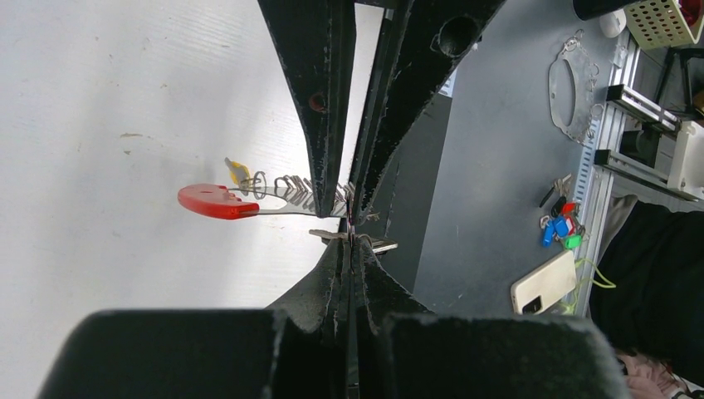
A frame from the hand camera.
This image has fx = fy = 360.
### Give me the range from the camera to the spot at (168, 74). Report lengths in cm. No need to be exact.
34 cm.

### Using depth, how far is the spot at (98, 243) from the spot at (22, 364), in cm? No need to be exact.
12 cm.

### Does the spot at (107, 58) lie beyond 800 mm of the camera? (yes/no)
No.

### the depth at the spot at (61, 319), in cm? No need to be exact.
33 cm.

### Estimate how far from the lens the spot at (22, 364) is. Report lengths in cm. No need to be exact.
32 cm.

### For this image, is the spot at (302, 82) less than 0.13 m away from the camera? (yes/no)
Yes.

